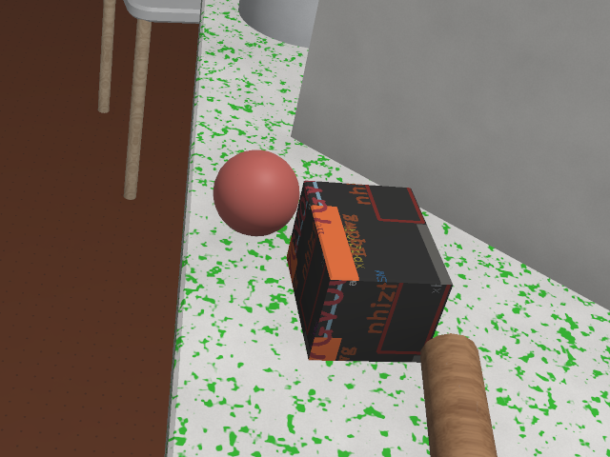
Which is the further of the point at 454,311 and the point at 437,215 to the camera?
the point at 437,215

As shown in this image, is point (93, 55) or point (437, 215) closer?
point (437, 215)

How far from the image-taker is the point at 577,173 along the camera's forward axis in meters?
0.418

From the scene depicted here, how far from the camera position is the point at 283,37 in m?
0.621

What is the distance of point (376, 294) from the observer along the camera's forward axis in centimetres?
35.0

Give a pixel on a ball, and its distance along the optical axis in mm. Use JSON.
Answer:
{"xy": [256, 192], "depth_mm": 403}

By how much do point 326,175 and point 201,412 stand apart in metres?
0.193

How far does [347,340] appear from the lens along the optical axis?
36.3 cm

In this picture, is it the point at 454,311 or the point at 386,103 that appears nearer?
the point at 454,311

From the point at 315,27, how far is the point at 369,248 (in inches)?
6.56

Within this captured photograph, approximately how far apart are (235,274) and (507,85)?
0.532ft

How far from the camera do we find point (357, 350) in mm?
368

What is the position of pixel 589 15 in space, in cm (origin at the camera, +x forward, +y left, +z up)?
(38.5, -12.8, 9.6)

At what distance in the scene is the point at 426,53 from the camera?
44.1 centimetres

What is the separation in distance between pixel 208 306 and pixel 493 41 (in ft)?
0.615

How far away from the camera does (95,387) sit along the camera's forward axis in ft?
4.846

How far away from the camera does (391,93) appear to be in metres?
0.463

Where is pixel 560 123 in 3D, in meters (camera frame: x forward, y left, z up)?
(0.413, -0.123, 0.051)
